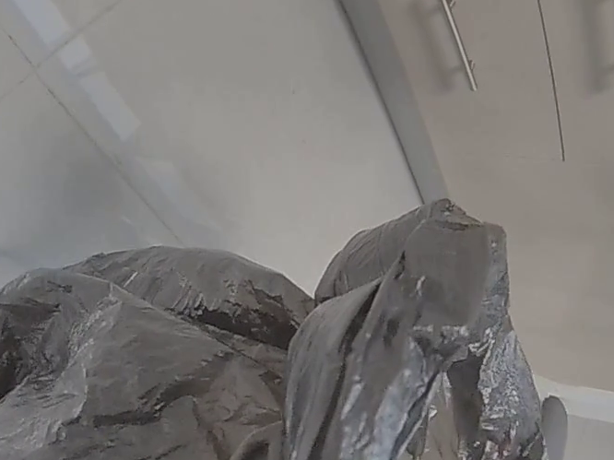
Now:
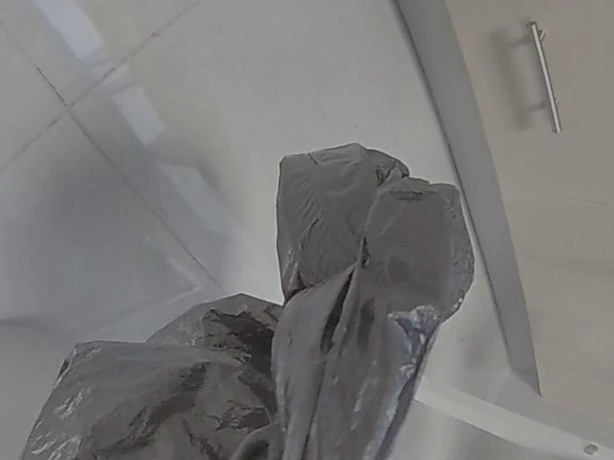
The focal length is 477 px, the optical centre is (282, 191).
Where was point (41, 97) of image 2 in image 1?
[13, 59]
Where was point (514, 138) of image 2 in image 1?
[441, 101]
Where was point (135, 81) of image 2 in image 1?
[91, 48]
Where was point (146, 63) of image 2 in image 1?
[100, 32]
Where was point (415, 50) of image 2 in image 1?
[351, 26]
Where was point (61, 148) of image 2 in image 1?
[29, 103]
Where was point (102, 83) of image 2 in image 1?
[64, 49]
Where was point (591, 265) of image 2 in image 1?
[525, 220]
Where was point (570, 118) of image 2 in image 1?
[487, 78]
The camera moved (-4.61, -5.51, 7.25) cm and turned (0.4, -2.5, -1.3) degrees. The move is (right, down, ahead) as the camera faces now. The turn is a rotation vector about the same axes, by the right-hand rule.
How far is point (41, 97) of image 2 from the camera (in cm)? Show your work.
Match in image 1: (13, 59)
Lens distortion: too large to triangulate
Estimated depth ~ 35.9 cm
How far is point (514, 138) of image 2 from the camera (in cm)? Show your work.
Match in image 1: (441, 101)
Lens distortion: too large to triangulate
Estimated depth ~ 62.8 cm
